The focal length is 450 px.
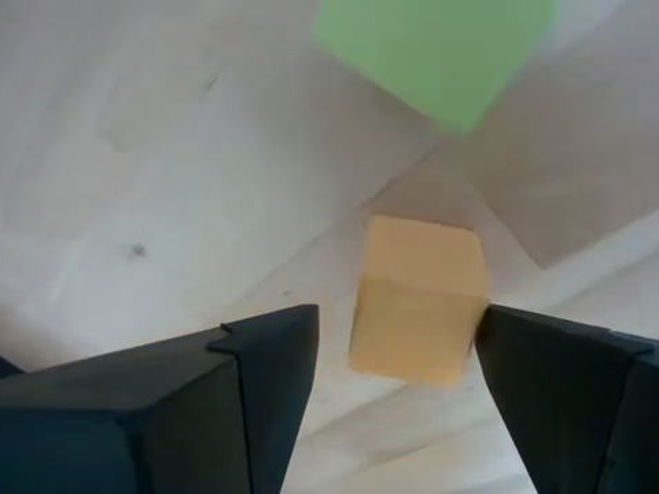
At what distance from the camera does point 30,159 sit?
13.5 cm

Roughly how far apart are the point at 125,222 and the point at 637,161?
0.15 meters

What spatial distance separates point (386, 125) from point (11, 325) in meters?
0.16

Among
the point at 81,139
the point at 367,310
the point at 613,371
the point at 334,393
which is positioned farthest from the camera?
the point at 334,393

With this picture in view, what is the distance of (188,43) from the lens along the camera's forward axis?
4.36 inches

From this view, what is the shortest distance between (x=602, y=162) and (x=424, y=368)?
70 mm

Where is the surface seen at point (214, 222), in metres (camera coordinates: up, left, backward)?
(0.007, 0.034, -0.134)

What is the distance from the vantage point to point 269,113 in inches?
4.55

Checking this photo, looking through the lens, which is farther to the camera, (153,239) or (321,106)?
(153,239)

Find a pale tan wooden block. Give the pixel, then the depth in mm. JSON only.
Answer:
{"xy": [415, 298], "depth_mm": 100}

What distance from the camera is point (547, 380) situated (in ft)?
0.25

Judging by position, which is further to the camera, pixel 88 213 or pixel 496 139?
pixel 88 213

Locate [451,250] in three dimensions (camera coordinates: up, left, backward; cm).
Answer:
(-0.1, -3.1, -11.2)

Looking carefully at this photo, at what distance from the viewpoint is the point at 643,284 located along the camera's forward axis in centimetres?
12.5

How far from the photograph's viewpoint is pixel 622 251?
4.77 inches

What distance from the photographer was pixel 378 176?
11.9 cm

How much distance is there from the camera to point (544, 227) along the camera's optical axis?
120mm

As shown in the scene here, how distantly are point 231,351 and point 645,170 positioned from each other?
11.2cm
